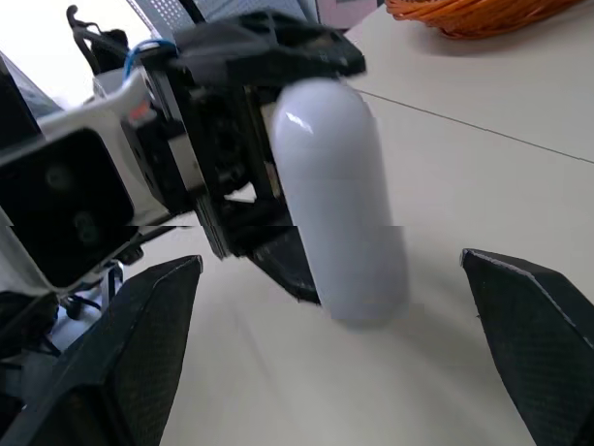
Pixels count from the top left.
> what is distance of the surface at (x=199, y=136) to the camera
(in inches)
5.5 in.
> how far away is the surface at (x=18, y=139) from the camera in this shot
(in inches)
5.0 in.
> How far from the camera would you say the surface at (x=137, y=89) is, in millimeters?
145 mm.
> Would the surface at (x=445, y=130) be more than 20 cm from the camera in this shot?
Yes.
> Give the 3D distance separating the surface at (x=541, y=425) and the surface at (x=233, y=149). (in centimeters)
12.9 cm.
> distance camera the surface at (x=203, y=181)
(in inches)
5.8 in.
